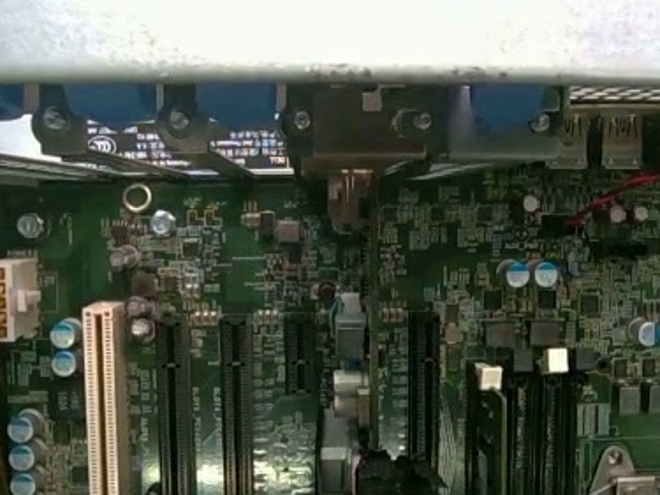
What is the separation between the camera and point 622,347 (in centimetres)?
23.1

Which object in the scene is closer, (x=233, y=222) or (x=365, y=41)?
(x=365, y=41)

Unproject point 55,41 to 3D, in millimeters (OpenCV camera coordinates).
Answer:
(-29, -22, 74)

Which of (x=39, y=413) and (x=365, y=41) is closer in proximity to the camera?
(x=365, y=41)

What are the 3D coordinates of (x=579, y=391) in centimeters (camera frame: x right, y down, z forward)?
(8.5, 4.9, 23.1)

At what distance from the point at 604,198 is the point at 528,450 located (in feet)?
0.290

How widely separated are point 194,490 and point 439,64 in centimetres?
19.2

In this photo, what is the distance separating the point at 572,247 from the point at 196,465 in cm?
14.5

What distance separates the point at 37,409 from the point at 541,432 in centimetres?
16.6

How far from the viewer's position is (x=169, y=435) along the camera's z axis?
0.749 feet

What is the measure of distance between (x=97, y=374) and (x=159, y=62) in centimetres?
16.1

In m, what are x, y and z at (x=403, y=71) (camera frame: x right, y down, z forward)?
(0.008, -0.019, 0.076)

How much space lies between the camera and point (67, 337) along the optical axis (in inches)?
8.64

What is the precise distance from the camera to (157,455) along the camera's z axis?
0.750 ft

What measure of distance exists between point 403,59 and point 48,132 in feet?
0.221

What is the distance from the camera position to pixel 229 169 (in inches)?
7.02

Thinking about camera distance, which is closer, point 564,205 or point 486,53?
point 486,53

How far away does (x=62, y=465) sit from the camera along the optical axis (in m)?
0.227

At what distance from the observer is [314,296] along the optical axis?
22.8 centimetres

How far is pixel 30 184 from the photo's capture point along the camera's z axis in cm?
21.3

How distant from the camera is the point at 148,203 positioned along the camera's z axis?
0.735 ft
